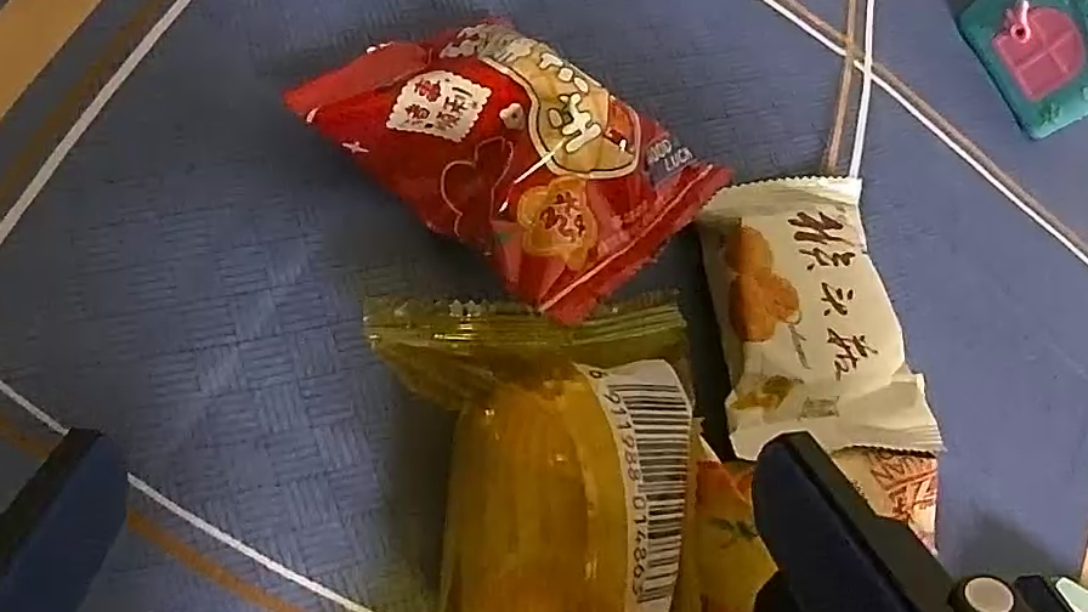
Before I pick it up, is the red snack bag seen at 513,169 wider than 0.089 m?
no

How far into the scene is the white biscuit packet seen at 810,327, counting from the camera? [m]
0.167 m

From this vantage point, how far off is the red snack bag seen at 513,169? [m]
0.152 m

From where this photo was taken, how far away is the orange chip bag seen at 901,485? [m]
0.146 m

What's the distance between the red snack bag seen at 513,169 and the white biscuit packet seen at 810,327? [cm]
8.6 cm

